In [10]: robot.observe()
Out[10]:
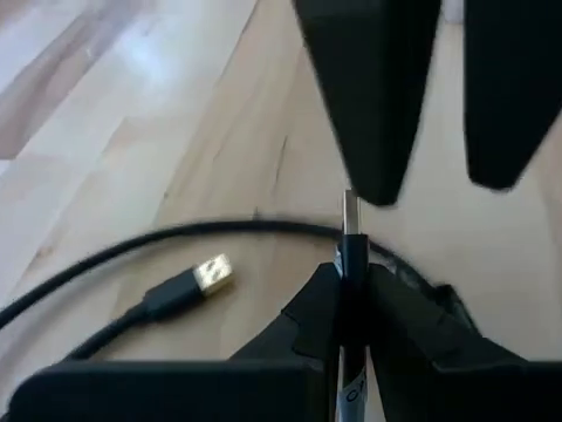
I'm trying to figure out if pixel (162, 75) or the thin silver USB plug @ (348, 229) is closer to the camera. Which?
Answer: the thin silver USB plug @ (348, 229)
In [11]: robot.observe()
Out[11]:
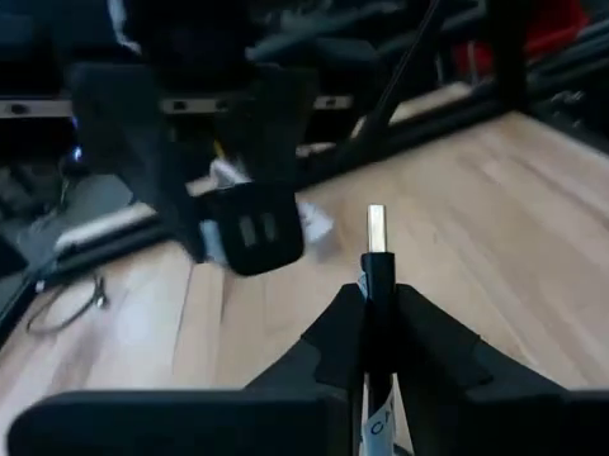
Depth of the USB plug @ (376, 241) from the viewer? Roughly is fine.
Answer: roughly 10 cm
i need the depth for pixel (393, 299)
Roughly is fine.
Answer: roughly 9 cm
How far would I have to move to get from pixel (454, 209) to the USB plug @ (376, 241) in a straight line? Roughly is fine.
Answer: roughly 36 cm
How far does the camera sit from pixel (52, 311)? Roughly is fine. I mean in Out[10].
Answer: roughly 16 cm
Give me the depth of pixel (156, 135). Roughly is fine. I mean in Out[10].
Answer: roughly 22 cm
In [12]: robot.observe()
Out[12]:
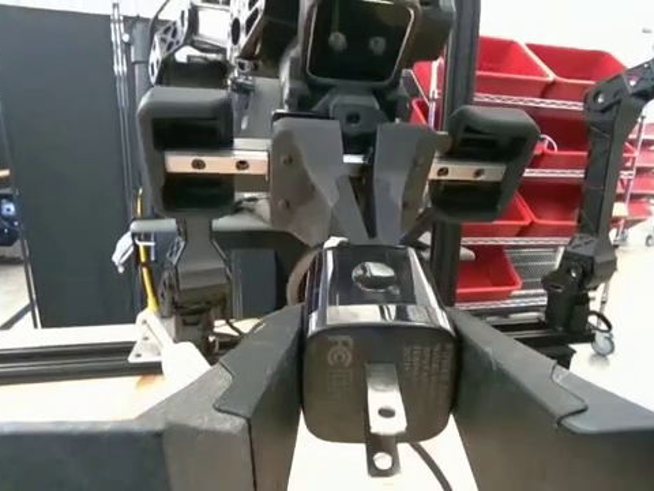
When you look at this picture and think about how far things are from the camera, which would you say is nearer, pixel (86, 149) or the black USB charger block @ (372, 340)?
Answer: the black USB charger block @ (372, 340)
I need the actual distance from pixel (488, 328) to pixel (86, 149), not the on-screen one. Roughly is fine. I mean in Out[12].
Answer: roughly 254 cm
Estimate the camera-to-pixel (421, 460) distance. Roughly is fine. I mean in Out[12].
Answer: roughly 44 cm
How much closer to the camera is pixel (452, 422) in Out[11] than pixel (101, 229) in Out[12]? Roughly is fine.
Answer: 229 cm
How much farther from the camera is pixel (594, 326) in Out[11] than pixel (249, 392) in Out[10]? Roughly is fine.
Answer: 23 cm
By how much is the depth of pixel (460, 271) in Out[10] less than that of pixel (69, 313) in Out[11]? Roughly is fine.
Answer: 39 cm
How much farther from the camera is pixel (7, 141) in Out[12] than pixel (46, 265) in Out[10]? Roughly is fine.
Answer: 197 cm
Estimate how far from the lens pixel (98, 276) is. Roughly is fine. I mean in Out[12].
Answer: roughly 239 cm
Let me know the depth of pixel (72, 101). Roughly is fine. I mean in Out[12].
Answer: roughly 217 cm
